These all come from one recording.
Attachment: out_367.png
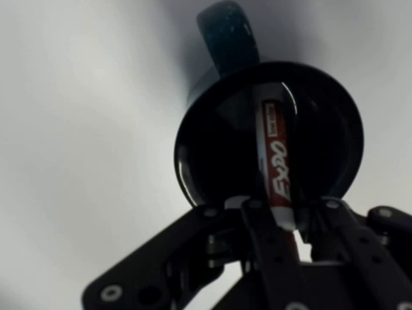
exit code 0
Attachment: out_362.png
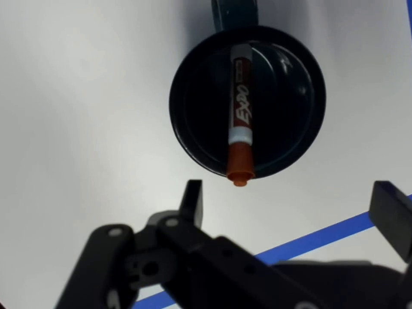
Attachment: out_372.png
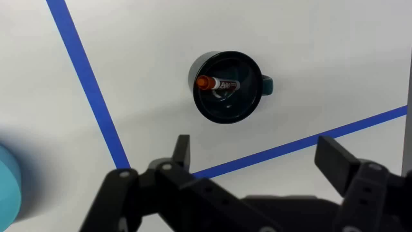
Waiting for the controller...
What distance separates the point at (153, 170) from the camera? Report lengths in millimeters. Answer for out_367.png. Approx. 265 millimeters
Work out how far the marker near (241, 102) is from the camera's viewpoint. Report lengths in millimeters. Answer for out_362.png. Approx. 225 millimeters
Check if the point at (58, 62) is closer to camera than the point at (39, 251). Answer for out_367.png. Yes
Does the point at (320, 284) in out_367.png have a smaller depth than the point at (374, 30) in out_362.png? Yes
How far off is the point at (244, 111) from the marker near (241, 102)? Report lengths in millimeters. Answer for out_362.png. Approx. 7 millimeters
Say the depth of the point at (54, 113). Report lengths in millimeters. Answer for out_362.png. Approx. 288 millimeters
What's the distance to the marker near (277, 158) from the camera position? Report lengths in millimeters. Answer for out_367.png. Approx. 165 millimeters
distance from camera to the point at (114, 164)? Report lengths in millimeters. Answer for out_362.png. Approx. 307 millimeters
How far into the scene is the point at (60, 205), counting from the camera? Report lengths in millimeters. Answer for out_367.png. Approx. 276 millimeters
